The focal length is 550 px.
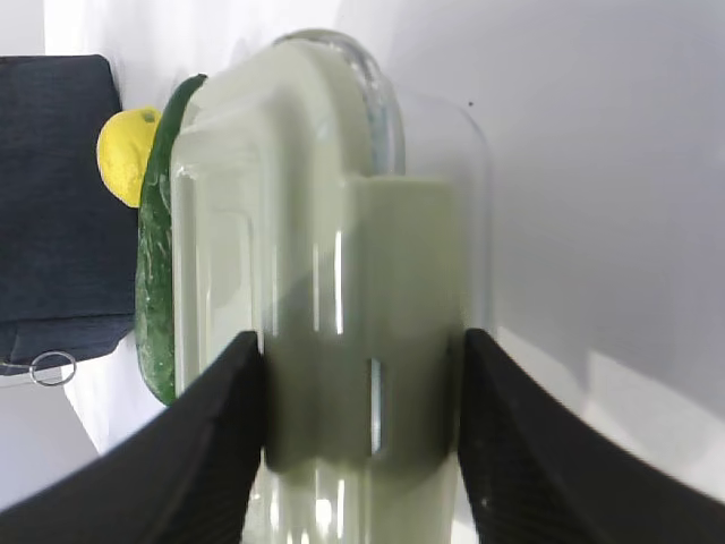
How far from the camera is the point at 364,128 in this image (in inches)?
3.82

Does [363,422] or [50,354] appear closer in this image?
[363,422]

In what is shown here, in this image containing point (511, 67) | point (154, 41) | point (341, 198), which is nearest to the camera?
point (341, 198)

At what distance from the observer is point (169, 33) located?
1.170 feet

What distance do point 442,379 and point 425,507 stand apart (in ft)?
0.081

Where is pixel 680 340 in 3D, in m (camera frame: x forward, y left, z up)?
(0.109, -0.061, -0.017)

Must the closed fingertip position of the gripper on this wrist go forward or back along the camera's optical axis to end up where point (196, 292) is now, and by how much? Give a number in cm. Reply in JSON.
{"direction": "forward", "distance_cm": 3.4}

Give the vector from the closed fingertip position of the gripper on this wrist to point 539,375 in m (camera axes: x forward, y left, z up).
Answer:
(0.015, -0.044, -0.005)

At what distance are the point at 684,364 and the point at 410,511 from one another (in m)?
0.060

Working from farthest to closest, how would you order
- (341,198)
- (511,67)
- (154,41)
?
(154,41) > (511,67) > (341,198)

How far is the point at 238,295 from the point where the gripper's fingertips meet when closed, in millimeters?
34

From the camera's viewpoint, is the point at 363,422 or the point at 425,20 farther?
the point at 425,20

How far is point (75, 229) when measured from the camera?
398 millimetres

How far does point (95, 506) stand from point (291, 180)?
60mm

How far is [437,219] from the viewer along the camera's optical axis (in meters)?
0.097

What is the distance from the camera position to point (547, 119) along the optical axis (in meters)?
0.130

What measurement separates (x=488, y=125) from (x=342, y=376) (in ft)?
0.261

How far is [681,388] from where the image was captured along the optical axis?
10.9cm

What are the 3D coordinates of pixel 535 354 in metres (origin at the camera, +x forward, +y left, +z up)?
(0.137, -0.042, -0.025)

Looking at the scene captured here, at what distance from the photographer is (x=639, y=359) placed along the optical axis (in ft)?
0.380

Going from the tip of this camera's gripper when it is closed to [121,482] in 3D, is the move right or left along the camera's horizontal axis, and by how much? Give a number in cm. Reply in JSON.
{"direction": "left", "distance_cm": 2.8}

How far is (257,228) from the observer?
11.5cm

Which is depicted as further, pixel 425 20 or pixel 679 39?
pixel 425 20

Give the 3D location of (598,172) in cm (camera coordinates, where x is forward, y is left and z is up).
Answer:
(12.1, -5.0, 1.7)

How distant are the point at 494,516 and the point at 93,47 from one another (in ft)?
1.968

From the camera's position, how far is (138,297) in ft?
0.937

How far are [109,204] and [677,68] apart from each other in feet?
1.301
